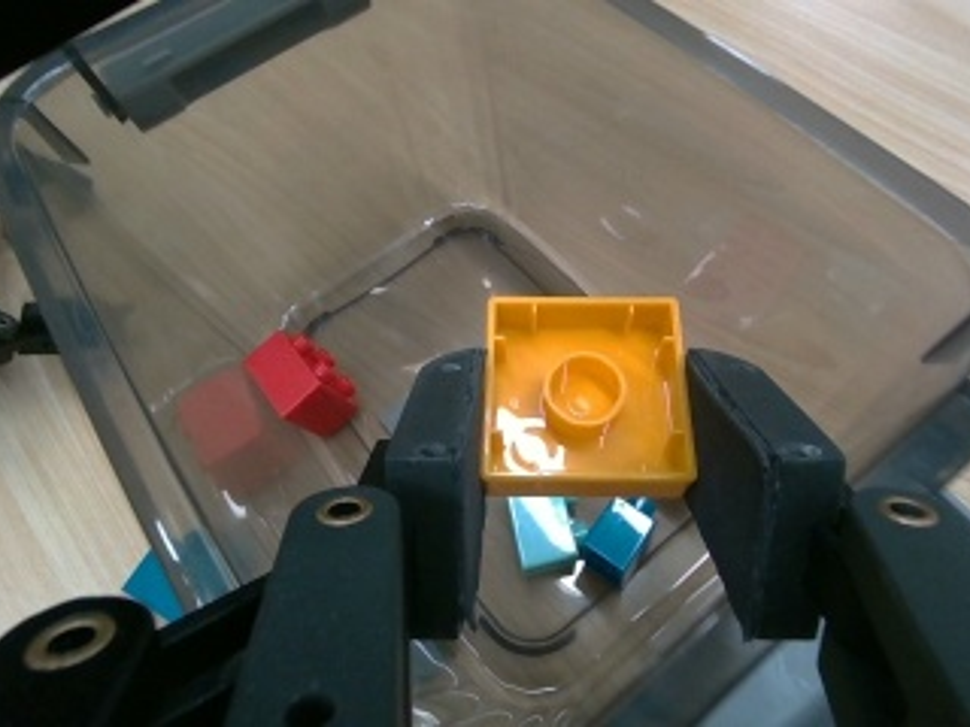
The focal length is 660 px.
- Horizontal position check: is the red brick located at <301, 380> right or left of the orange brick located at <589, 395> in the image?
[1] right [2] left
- [2] left
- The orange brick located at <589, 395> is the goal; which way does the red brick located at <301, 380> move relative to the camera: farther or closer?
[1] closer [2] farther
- [1] closer
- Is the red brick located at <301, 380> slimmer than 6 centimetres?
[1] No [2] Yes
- [2] Yes
